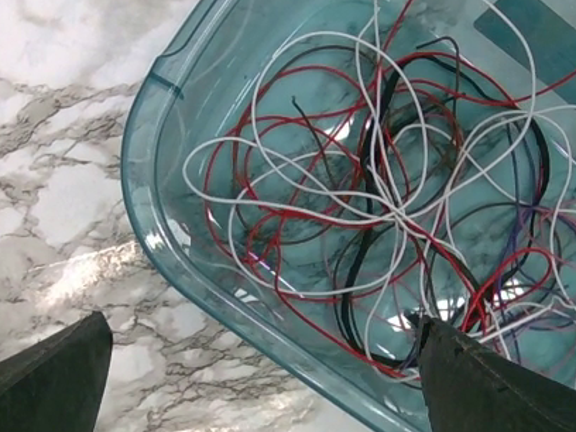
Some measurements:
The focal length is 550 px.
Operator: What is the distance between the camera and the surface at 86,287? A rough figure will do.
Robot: 33 cm
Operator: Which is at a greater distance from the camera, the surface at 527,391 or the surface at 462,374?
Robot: the surface at 462,374
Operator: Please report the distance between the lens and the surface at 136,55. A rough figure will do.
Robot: 34 cm
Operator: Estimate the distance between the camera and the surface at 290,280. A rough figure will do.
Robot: 35 cm
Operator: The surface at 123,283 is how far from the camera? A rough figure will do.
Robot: 34 cm
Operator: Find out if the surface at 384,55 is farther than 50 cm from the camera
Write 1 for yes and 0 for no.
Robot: 0
